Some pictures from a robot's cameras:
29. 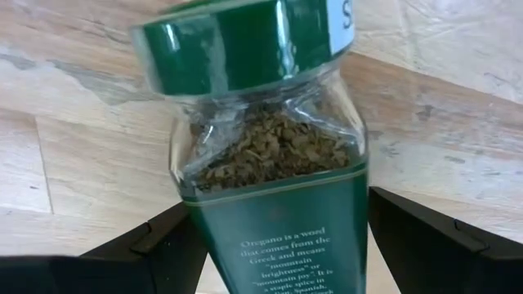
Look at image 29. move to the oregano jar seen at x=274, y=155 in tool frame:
7 mm left / 33 mm up / 38 mm back
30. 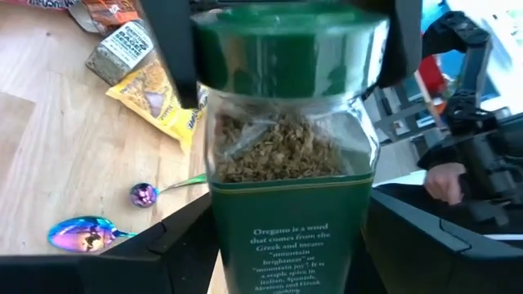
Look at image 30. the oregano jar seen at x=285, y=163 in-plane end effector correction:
4 mm left / 29 mm up
